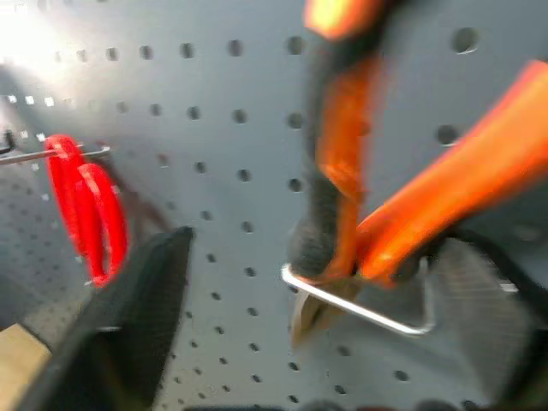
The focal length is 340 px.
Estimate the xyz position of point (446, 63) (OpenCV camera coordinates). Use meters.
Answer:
(0.048, -0.039, 0.091)

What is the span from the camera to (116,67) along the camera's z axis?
6.19 inches

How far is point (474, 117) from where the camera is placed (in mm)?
92

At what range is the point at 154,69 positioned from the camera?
0.478ft

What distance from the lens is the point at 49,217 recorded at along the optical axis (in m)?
0.257

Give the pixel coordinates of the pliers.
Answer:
[361, 225]

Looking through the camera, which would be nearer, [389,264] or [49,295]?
[389,264]

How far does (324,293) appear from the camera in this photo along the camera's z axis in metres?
0.115

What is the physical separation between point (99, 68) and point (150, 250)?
0.126 metres

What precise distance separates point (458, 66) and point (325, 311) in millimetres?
99

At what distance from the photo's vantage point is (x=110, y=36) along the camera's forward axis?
152mm

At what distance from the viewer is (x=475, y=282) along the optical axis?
0.077 meters

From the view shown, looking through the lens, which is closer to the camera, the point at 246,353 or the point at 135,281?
the point at 135,281

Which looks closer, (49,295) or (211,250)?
(211,250)

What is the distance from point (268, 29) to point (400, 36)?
4.3 cm

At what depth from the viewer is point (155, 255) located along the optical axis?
3.15 inches

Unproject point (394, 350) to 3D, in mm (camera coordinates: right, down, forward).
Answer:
(49, 58, 133)

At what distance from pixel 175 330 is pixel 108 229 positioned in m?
0.110
